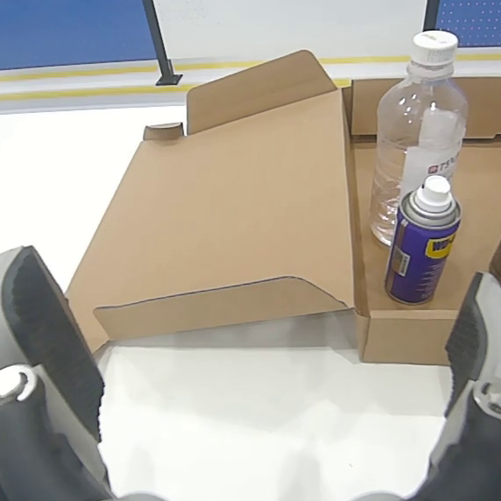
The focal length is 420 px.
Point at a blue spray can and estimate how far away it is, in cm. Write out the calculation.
Location: (428, 216)
Edges: (394, 233), (451, 245)
Size in the image = sqrt((451 - 394)^2 + (245 - 233)^2) = 58 px
Real size ≈ 4.1 cm
Depth = focal length * real size / size in the image = 420 * 4.1 / 58 = 29.7 cm
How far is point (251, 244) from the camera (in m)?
0.364
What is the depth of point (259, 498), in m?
0.273
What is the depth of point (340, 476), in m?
0.278
